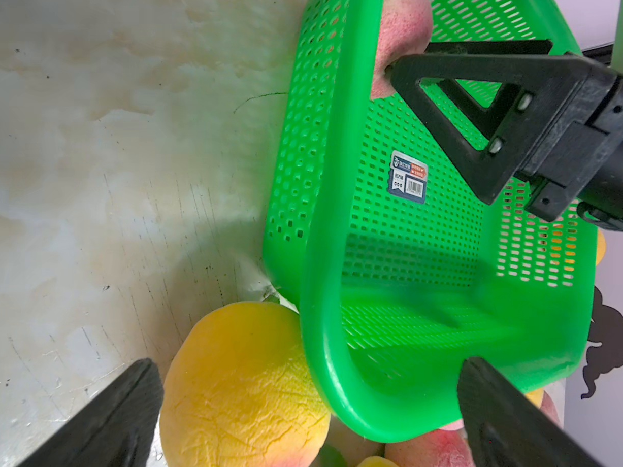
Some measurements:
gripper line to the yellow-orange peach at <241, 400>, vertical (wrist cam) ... 3.8 centimeters down
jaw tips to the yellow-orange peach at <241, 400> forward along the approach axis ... 1.9 centimeters
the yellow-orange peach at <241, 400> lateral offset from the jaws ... 2.4 centimeters left
